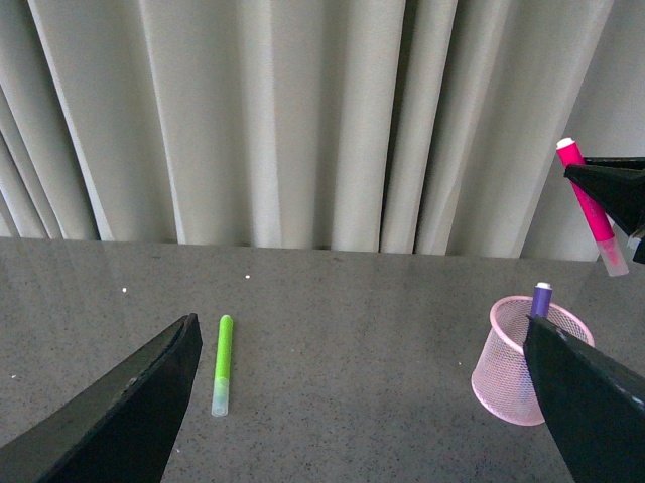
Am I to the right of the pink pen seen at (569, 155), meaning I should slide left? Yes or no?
no
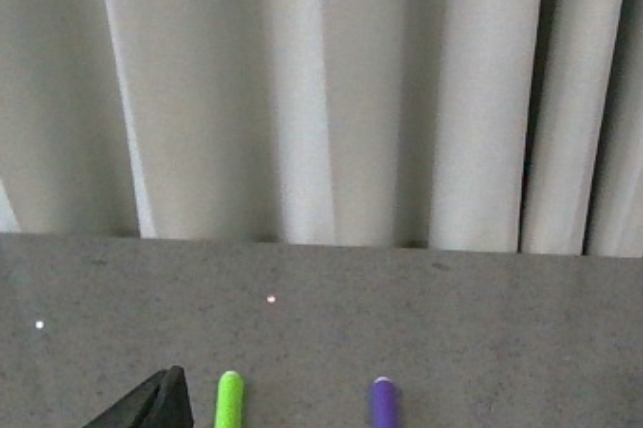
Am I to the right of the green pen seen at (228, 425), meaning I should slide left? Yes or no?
yes
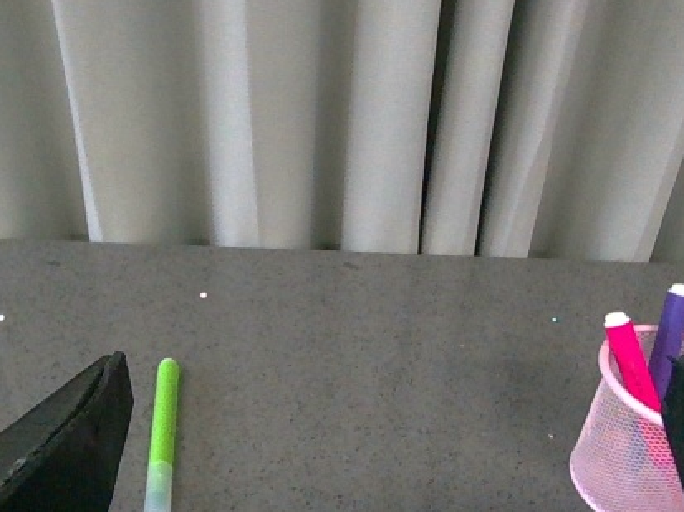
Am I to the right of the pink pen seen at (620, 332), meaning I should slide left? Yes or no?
no
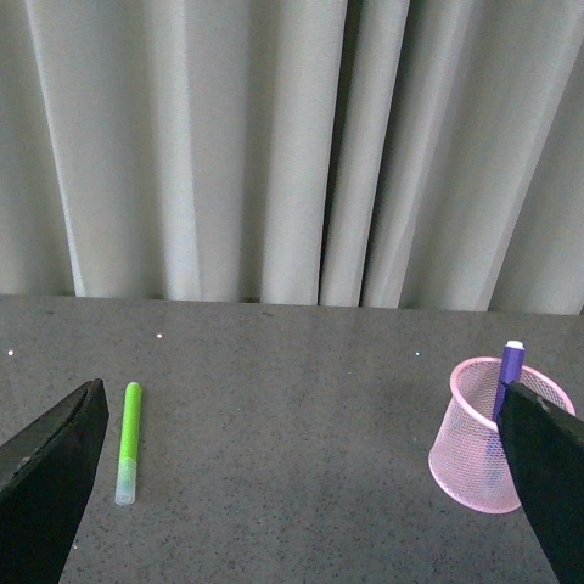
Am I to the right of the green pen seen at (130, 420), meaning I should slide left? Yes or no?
yes
